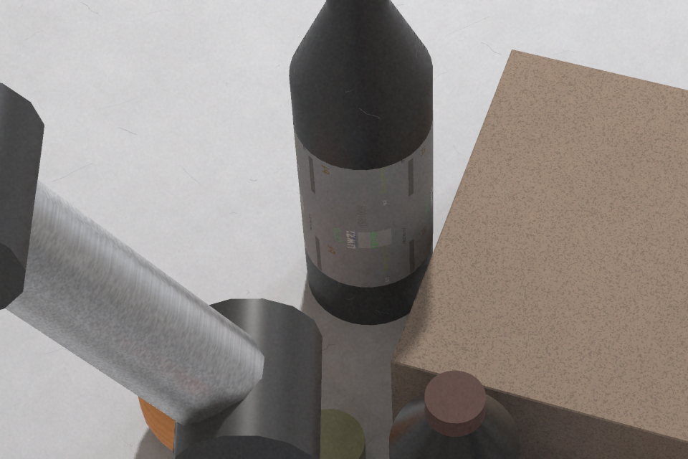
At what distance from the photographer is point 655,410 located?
1004 mm

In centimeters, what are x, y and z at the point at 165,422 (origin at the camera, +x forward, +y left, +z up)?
(104.3, 9.7, -10.5)

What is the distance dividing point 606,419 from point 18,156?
1.272ft

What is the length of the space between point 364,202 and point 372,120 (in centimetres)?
6.8

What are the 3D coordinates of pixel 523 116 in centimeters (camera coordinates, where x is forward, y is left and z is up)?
(112.3, -10.5, 6.6)

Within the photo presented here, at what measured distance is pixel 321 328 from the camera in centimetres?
114.0

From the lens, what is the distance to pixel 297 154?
3.450 feet

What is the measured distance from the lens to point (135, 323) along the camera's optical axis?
79.9cm

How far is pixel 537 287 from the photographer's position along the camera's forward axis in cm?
105.2

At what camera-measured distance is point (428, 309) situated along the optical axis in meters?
1.05

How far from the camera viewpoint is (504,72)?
45.03 inches

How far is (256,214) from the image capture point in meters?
1.19

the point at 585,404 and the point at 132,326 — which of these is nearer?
the point at 132,326

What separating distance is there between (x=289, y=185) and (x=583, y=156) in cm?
19.9

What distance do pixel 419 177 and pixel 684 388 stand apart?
181mm

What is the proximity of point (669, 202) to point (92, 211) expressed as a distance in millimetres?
359

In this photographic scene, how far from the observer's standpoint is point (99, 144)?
1.23m

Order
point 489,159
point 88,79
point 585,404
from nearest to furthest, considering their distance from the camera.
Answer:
1. point 585,404
2. point 489,159
3. point 88,79

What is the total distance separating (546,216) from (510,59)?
11.8 cm

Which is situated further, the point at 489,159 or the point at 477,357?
the point at 489,159

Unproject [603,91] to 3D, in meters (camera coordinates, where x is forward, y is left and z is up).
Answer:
(1.132, -0.153, 0.081)

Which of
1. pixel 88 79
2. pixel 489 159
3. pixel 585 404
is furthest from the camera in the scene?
pixel 88 79
